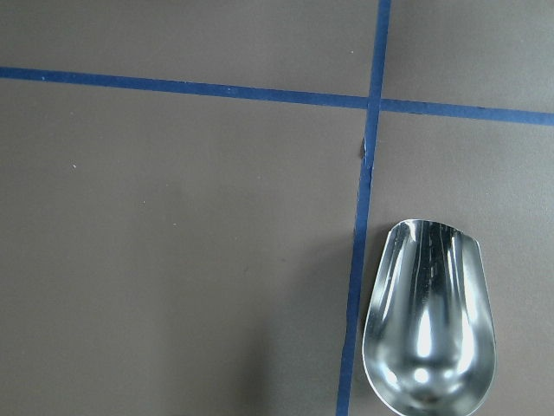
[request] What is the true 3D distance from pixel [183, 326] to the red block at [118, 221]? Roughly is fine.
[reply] red block not visible
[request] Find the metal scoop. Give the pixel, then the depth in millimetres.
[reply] [428, 325], 310 mm
